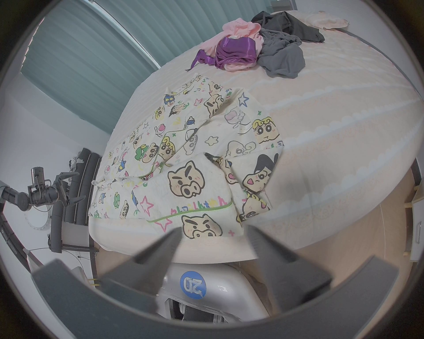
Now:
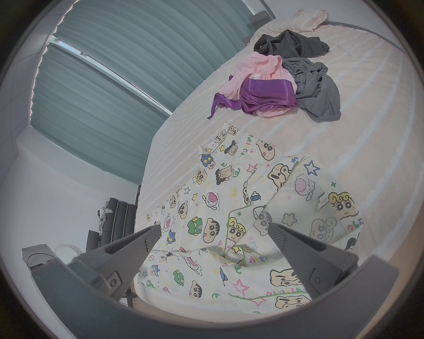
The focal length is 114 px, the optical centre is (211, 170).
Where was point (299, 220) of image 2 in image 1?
[220, 142]
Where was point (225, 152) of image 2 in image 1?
[185, 93]
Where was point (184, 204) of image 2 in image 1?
[139, 136]
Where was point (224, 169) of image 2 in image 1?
[179, 105]
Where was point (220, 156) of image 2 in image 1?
[180, 96]
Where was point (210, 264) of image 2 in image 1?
[139, 178]
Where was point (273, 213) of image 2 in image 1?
[201, 136]
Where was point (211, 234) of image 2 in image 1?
[150, 155]
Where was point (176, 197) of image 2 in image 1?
[136, 132]
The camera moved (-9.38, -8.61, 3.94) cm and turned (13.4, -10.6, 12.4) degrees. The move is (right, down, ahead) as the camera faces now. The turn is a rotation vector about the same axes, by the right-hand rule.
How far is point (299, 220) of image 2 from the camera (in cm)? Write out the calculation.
In image 1: (220, 142)
Lens distortion: too large to triangulate
Depth by eye ≈ 14.0 cm
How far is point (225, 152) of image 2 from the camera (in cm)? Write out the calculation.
In image 1: (185, 93)
Lens distortion: too large to triangulate
Depth by eye ≈ 30.6 cm
